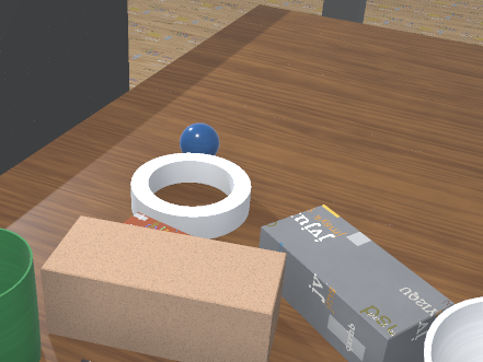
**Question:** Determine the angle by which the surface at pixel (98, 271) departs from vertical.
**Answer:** Roughly 90°.

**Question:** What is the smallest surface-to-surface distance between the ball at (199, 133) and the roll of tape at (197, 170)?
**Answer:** Roughly 0.8 cm.

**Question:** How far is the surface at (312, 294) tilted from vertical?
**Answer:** Roughly 0°.

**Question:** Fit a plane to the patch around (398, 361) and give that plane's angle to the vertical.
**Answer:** Roughly 0°.

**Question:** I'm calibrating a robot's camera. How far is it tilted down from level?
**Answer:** Roughly 32°.

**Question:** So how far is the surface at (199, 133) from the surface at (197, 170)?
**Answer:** Roughly 3.8 cm.

